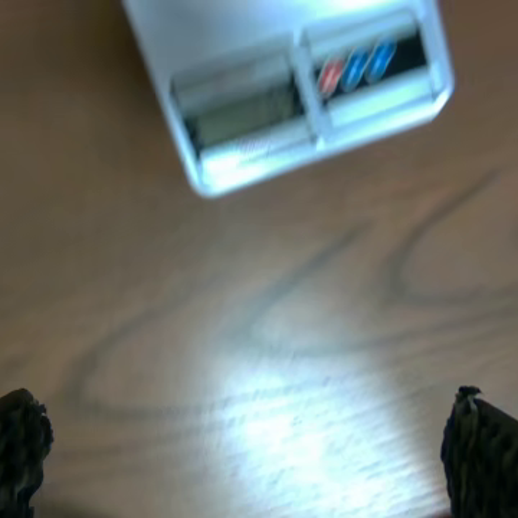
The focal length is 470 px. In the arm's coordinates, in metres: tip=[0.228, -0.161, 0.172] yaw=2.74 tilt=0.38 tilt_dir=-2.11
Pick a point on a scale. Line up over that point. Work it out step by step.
Scale: at (294, 79)
Where the gripper would land: (232, 290)
Error right in the picture ≈ 0.032 m
Error up in the picture ≈ 0.117 m
Picture right, in the arm's axes = (cos(yaw), sin(yaw)) = (cos(2.74), sin(2.74)) = (-0.920, 0.391)
Picture up, in the arm's axes = (-sin(yaw), cos(yaw)) = (-0.391, -0.920)
Move = error right * picture right + error up * picture up = 0.032 * (-0.920, 0.391) + 0.117 * (-0.391, -0.920) = (-0.075, -0.095) m
Goal = tip + move = (0.228, -0.161) + (-0.075, -0.095) = (0.153, -0.256) m
Length of the move = sqrt((-0.075)^2 + (-0.095)^2) = 0.121 m
Lined up before the move (within 0.02 m)? 0.121 >= 0.02, so no
